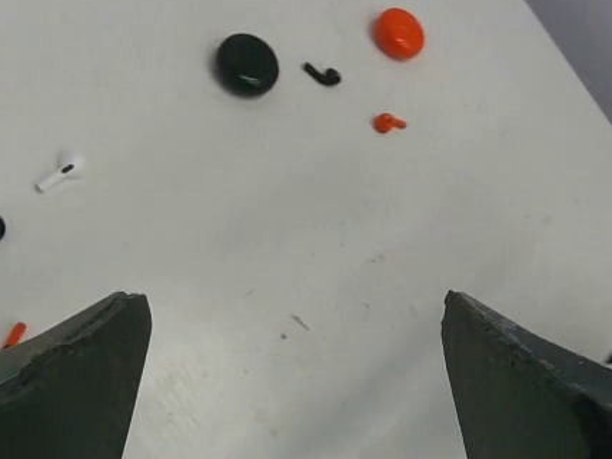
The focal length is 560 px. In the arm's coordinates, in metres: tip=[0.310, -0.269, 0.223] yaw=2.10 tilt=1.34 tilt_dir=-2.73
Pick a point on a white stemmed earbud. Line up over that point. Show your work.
White stemmed earbud: pixel (70, 165)
Spot straight below the gripper: (132, 401)
Gap right in the image ≈ -0.057 m
Gap up in the image ≈ 0.133 m
Image right, in the arm's axes = (cos(yaw), sin(yaw)) = (cos(2.10), sin(2.10)) = (-0.505, 0.863)
Image up, in the arm's axes = (-sin(yaw), cos(yaw)) = (-0.863, -0.505)
Move = gap right * image right + gap up * image up = -0.057 * (-0.505, 0.863) + 0.133 * (-0.863, -0.505) = (-0.086, -0.116) m
Goal = tip + move = (0.310, -0.269) + (-0.086, -0.116) = (0.224, -0.385) m
Distance to move = sqrt((-0.086)^2 + (-0.116)^2) = 0.144 m
Lined up already (within 0.02 m)? 0.144 >= 0.02, so no
